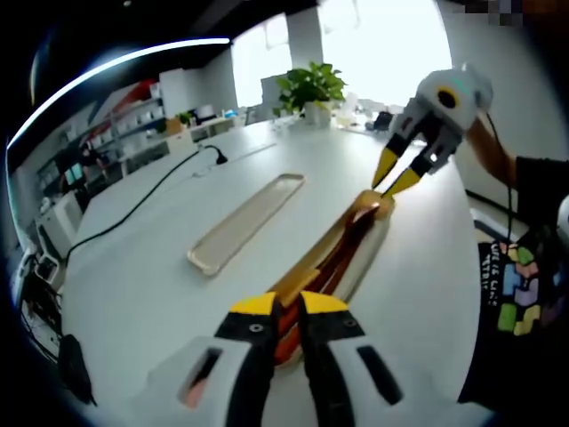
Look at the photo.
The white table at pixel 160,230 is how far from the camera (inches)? 9.9
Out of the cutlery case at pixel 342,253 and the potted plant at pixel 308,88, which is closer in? cutlery case
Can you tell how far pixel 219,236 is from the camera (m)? 0.231
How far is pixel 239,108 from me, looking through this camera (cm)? 330.4
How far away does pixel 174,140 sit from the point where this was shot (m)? 2.123
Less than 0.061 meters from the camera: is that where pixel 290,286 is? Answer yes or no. No
